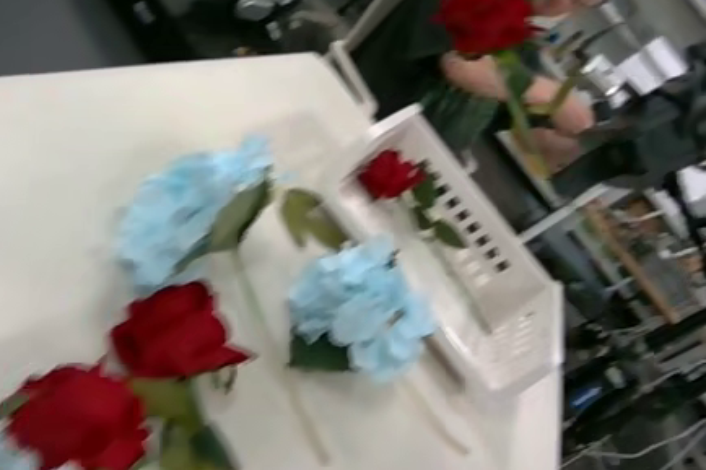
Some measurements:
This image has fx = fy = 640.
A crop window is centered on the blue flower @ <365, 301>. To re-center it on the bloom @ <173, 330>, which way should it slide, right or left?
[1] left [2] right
[1]
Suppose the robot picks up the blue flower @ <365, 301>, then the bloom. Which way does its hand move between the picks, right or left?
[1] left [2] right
[1]
